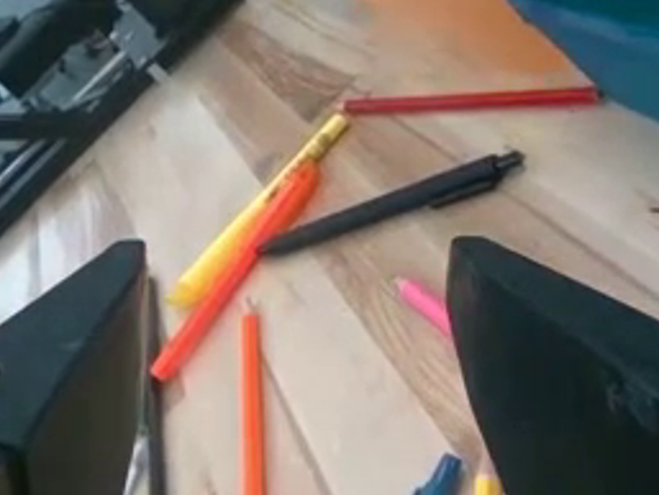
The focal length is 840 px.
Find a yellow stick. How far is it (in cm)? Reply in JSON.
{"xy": [196, 283], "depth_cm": 44.6}
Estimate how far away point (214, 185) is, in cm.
52.8
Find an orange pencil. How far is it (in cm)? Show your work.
Pixel: (298, 188)
Edge pixels: (159, 378), (316, 165)
Span in pixels = √((316 - 159)² + (378 - 165)²) = 265 px
True span ≈ 13.5 cm
Depth = focal length · true span / span in pixels = 840 · 13.5 / 265 = 42.8 cm
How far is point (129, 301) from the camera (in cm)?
8.8
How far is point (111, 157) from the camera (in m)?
0.710
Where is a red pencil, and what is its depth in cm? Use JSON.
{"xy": [550, 96], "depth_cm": 35.1}
